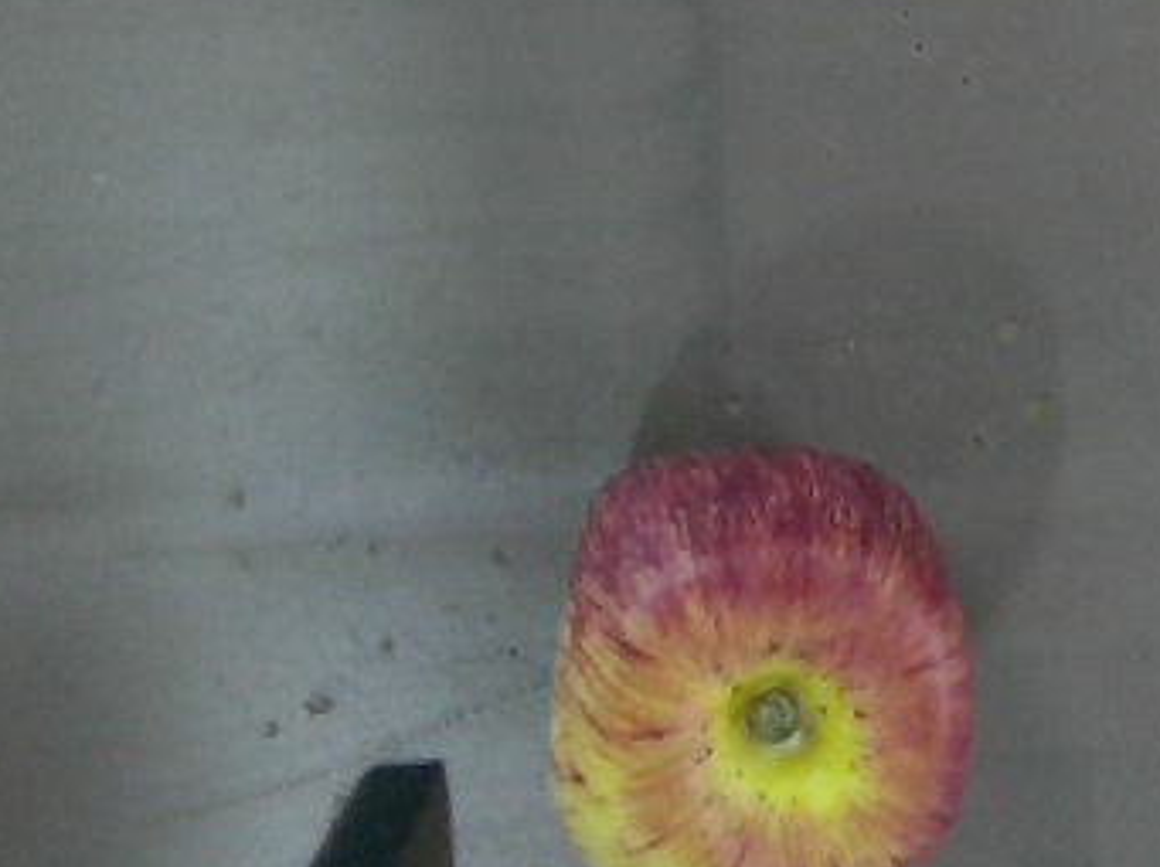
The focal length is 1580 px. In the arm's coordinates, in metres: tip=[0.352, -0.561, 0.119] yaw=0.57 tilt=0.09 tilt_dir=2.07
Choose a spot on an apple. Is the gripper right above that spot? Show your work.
Apple: pixel (767, 674)
Going straight down, the gripper lands at: (894, 640)
Gap right in the image: about -0.018 m
Gap up in the image: about -0.005 m
Image right, in the arm's axes = (cos(yaw), sin(yaw)) = (cos(0.57), sin(0.57)) = (0.842, 0.540)
Image up, in the arm's axes = (-sin(yaw), cos(yaw)) = (-0.540, 0.842)
Move = gap right * image right + gap up * image up = -0.018 * (0.842, 0.540) + (-0.005) * (-0.540, 0.842) = (-0.012, -0.014) m
Goal = tip + move = (0.352, -0.561) + (-0.012, -0.014) = (0.340, -0.575) m
Length of the move = sqrt((-0.012)^2 + (-0.014)^2) = 0.018 m
Lined up (within 0.02 m)? 0.018 < 0.02, so yes
